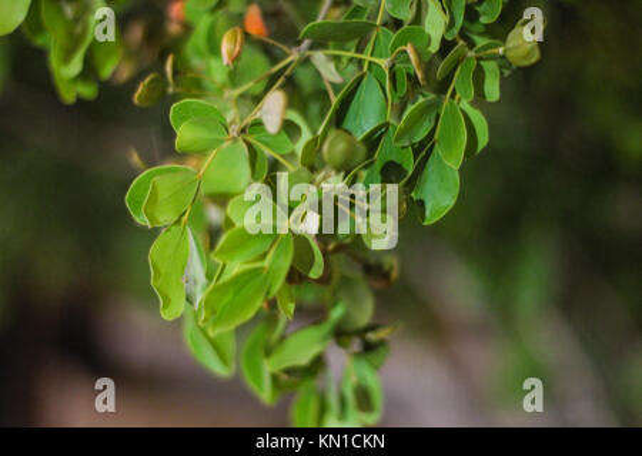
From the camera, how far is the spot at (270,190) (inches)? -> Roughly 12.8 inches.
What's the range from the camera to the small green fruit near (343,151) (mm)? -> Roughly 306 millimeters from the viewpoint.
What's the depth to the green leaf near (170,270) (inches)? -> Looks like 12.9 inches.
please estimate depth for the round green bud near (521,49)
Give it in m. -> 0.327 meters, roughly.
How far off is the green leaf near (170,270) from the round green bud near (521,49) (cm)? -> 12.2 centimeters or so.
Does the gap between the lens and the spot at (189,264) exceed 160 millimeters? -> Yes.
